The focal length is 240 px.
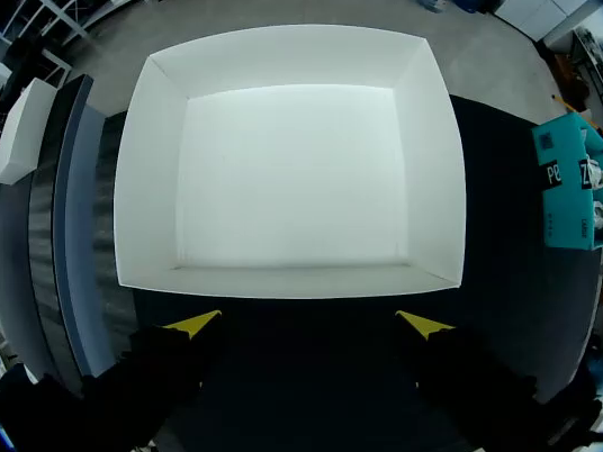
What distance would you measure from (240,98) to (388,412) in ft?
2.11

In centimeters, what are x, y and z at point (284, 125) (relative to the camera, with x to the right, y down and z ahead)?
(-2.8, -15.7, 34.8)

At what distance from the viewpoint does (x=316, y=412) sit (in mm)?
343

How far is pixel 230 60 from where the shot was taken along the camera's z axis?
27.0 centimetres

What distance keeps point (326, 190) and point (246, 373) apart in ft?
1.10

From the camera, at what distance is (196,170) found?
35.2 centimetres

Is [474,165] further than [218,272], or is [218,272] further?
[474,165]

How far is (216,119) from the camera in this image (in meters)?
0.35

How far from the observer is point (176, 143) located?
1.114 feet

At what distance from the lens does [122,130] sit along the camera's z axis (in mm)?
355

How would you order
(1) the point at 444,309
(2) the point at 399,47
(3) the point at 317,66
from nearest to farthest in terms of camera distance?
(2) the point at 399,47 < (3) the point at 317,66 < (1) the point at 444,309

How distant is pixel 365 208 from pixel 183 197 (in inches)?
11.30

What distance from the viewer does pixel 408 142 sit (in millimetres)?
318

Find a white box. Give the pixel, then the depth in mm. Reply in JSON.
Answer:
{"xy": [290, 153], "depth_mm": 348}

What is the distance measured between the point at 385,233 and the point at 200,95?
0.39 metres

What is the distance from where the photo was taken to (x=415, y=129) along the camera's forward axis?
289 mm

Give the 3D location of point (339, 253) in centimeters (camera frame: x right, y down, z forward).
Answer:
(5.5, 4.1, 34.6)

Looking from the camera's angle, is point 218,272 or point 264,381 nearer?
point 218,272
